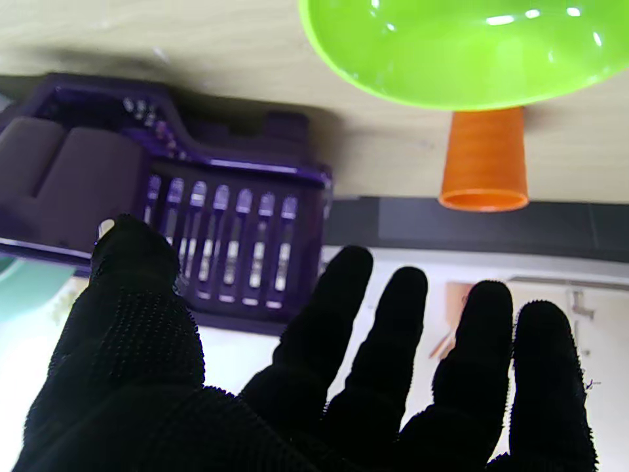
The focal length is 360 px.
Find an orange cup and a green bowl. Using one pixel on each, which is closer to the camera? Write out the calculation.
Orange cup: at (483, 184), depth ≈ 27.2 cm
Green bowl: at (457, 54), depth ≈ 20.5 cm
Compare the depths: 20.5 < 27.2
Closer: green bowl
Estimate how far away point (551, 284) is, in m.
0.61
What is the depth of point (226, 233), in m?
0.32
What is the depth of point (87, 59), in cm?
28.5
